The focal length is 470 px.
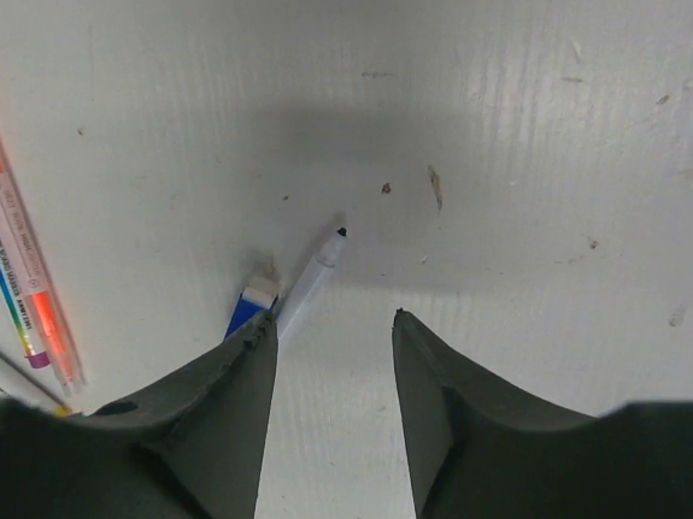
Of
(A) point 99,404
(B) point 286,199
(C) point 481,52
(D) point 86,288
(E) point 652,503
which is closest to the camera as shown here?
(E) point 652,503

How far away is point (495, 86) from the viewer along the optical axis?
14.4cm

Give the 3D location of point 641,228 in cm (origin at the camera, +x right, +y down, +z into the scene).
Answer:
(9.7, -1.0, 15.5)

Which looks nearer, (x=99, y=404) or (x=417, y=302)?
(x=417, y=302)

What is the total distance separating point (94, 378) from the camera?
20.7cm

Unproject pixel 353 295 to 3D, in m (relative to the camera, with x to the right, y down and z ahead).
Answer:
(0.003, 0.014, 0.176)

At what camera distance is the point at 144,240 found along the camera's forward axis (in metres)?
0.18

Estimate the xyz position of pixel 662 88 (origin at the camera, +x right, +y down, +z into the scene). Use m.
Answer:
(0.093, -0.050, 0.139)

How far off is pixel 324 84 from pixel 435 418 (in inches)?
4.28

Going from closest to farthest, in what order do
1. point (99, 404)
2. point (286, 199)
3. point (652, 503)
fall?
point (652, 503) → point (286, 199) → point (99, 404)

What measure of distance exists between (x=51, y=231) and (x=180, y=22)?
9.6cm

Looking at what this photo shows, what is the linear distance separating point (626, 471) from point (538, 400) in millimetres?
48

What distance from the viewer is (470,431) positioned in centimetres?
6.5

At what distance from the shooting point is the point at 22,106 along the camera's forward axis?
16.3 cm

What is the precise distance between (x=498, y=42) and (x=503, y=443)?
12.5 cm

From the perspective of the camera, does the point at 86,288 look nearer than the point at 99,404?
Yes

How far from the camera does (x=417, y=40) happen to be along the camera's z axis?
5.57 inches

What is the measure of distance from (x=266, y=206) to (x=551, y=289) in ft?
0.34

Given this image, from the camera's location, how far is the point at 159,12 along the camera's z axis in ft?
0.48

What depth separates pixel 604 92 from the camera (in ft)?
0.46

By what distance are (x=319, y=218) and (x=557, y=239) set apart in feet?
0.27

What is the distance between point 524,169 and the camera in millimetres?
152

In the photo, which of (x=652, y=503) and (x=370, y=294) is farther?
(x=370, y=294)
